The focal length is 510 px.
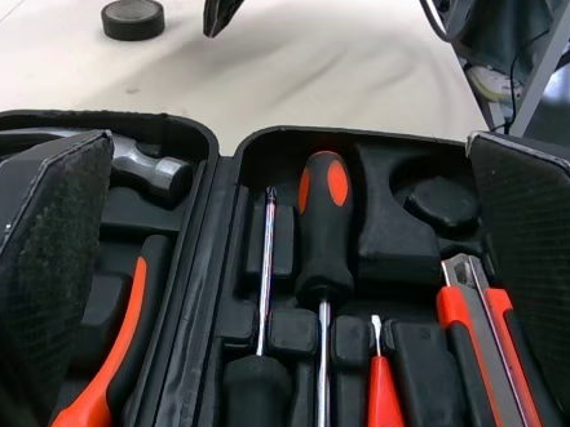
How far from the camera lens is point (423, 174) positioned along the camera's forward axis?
268 mm

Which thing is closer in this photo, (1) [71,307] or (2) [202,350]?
(1) [71,307]

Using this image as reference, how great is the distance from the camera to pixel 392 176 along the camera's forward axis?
0.26 m

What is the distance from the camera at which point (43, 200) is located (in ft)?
0.21

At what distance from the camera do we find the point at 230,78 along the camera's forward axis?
15.07 inches

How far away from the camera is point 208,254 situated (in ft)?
0.68

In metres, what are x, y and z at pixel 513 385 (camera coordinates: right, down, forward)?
(0.078, 0.058, 0.177)

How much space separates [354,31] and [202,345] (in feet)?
1.18

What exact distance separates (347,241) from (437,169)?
0.08 m

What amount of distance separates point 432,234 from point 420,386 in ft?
0.26

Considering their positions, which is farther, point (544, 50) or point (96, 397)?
point (544, 50)

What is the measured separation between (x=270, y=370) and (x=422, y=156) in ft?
0.47

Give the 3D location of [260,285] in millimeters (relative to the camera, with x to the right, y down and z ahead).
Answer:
(-10, 29, 207)

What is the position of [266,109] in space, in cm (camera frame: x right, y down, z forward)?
(-1.3, -7.4, 35.5)

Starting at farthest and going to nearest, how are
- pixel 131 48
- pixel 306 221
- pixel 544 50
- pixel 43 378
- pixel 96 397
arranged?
pixel 544 50
pixel 131 48
pixel 306 221
pixel 96 397
pixel 43 378

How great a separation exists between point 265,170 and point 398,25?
280 millimetres

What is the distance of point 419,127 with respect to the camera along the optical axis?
1.152 feet

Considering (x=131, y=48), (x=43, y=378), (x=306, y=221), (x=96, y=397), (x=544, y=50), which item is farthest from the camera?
(x=544, y=50)

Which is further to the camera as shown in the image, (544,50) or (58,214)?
(544,50)

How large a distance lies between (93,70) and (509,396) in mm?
350

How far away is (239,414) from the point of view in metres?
0.16

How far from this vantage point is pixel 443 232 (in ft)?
0.81

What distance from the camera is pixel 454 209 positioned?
0.25 meters
